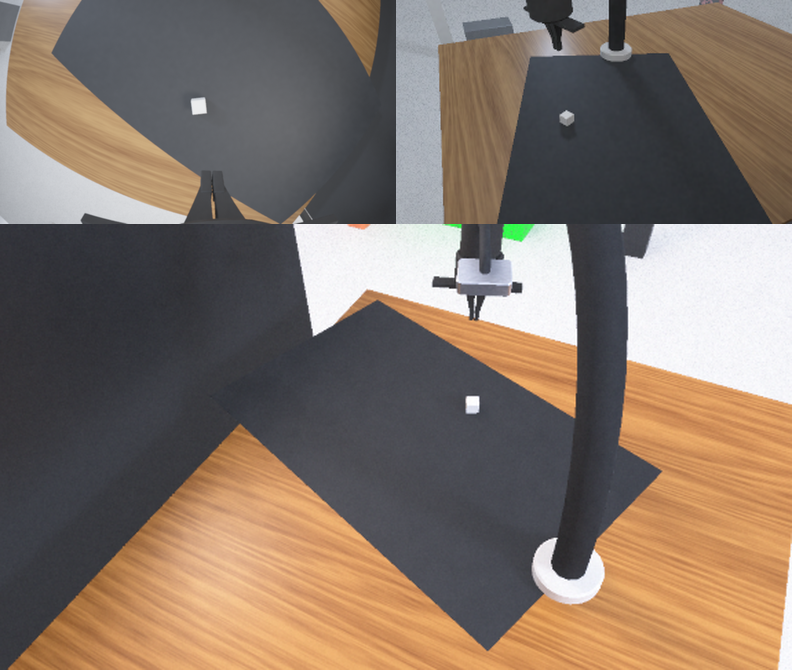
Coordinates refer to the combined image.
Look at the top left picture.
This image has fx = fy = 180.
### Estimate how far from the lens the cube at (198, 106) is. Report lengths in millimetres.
260 millimetres

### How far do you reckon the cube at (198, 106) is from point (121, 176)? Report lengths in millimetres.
211 millimetres

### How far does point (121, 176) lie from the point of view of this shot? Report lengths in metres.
0.315 metres

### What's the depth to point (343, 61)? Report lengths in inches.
10.2 inches

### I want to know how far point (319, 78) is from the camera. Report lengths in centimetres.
26.9 centimetres

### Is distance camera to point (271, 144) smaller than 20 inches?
yes

